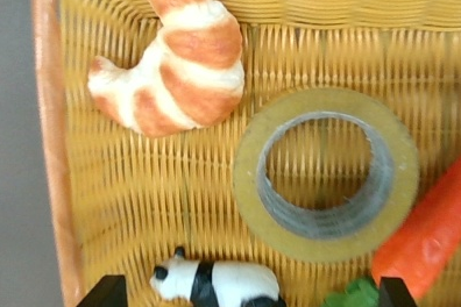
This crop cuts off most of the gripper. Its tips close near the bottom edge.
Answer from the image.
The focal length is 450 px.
[request] teleop check: sideways distance from claw to the basket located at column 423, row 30 (meters)?
[reply] Right: 0.107 meters
[request] Would lining up on the tape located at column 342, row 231 mean heading right? Reply YES or NO.
[reply] YES
[request] Give the along-axis distance from the fingertip plane to the basket. Use meters.
[reply] 0.153 meters
[request] How far ahead of the fingertips, in the direction they point, is the tape (meters)?
[reply] 0.125 meters
[request] gripper cam: up or down to line up with the basket?
[reply] Up
